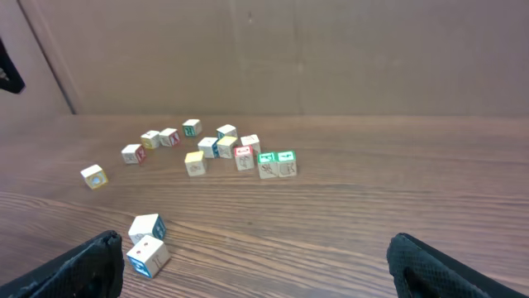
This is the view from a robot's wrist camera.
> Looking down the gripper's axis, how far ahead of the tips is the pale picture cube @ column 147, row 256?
approx. 145 mm
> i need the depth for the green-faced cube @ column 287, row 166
approx. 427 mm
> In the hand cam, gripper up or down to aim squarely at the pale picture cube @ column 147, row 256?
down
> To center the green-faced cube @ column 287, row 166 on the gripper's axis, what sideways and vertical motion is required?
38 mm right; 133 mm down
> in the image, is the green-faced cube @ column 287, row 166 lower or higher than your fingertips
higher
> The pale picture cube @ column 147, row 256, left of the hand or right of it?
left
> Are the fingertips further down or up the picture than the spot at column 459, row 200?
down
